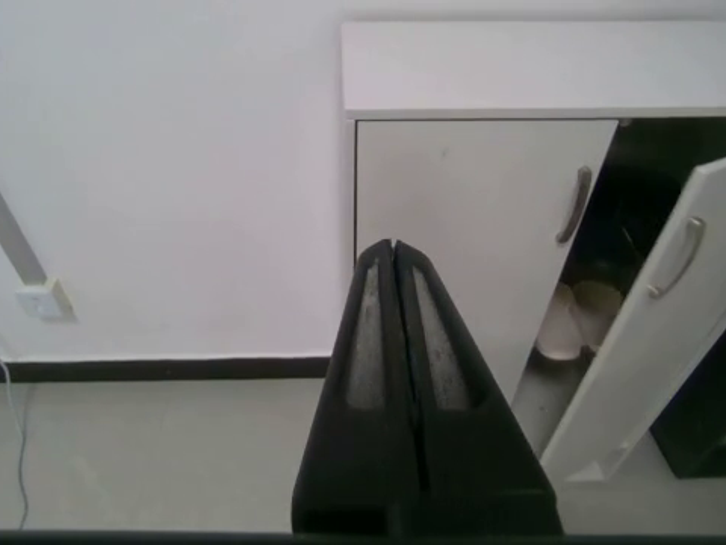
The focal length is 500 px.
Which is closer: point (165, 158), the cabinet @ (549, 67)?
the cabinet @ (549, 67)
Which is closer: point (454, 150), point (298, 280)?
point (454, 150)
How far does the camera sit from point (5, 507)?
0.935 m
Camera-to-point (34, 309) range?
0.944 m
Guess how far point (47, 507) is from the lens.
0.936 m
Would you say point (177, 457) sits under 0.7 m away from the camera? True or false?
false
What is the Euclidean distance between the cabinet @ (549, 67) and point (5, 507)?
1.185 m
